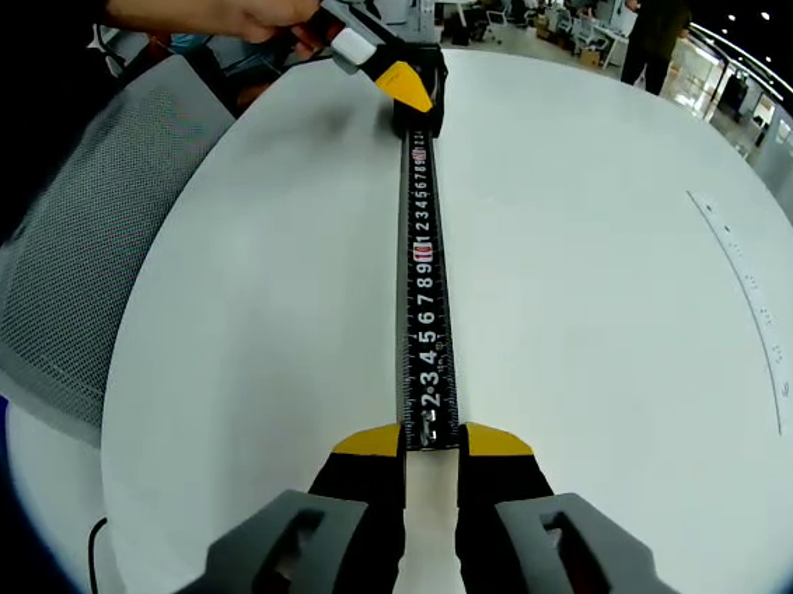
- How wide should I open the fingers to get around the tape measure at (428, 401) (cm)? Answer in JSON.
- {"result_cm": 2.3}
